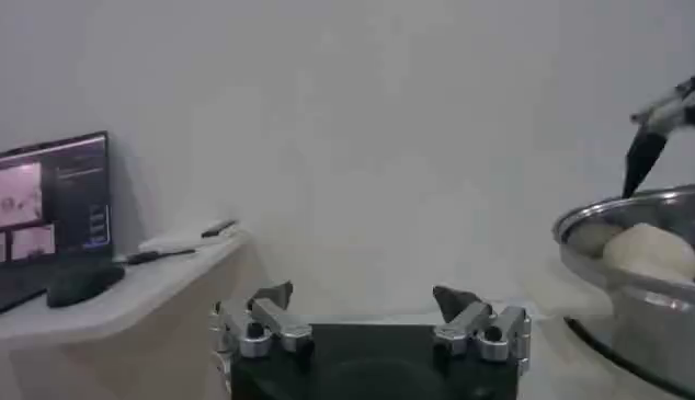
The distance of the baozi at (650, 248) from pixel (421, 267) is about 37 cm.
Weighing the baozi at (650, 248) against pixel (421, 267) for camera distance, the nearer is the baozi at (650, 248).
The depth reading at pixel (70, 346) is 81 cm.
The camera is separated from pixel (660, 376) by 24 cm.
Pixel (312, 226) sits 70 cm from the camera.
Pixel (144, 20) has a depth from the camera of 70 cm.
